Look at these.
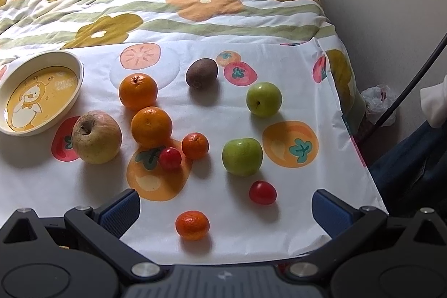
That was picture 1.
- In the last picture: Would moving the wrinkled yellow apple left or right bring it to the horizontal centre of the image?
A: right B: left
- A
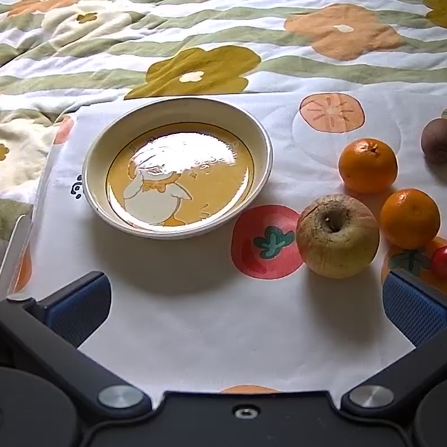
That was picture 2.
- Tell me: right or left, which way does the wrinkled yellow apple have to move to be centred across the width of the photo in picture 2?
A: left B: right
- A
